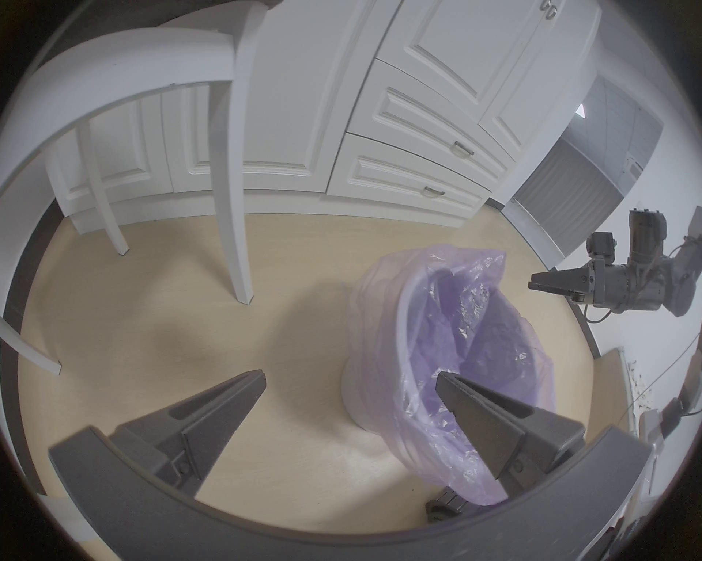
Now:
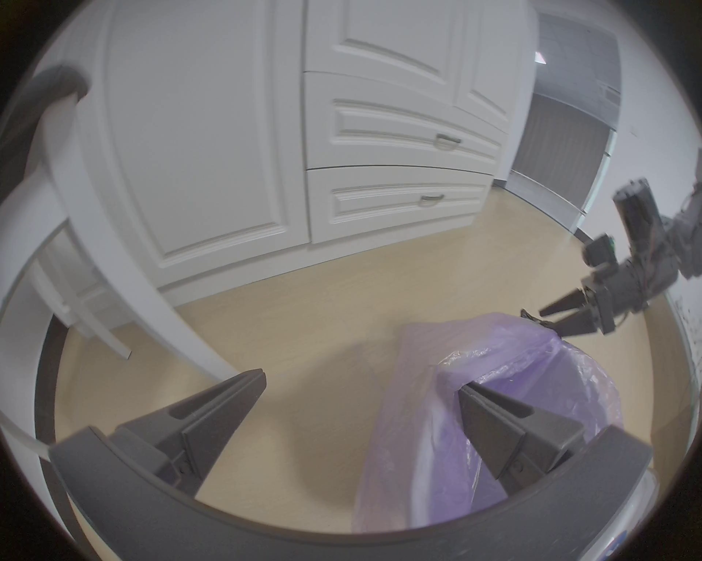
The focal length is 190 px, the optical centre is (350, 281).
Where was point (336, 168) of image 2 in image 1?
[368, 140]
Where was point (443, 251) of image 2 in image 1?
[429, 239]
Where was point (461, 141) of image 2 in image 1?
[473, 154]
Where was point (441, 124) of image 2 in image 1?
[462, 135]
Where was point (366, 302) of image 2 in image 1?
[357, 255]
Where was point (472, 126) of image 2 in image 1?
[487, 145]
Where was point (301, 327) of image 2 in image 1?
[301, 258]
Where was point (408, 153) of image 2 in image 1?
[427, 148]
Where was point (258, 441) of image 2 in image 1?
[245, 340]
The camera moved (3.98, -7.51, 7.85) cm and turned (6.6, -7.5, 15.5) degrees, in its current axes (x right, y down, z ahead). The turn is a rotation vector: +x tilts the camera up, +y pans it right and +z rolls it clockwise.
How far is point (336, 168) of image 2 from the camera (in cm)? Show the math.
Same point in image 1: (368, 140)
Lens distortion: too large to triangulate
Estimated depth ≈ 36.2 cm
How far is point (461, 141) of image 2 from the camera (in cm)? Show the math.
Same point in image 1: (473, 154)
Lens distortion: too large to triangulate
Estimated depth ≈ 43.3 cm
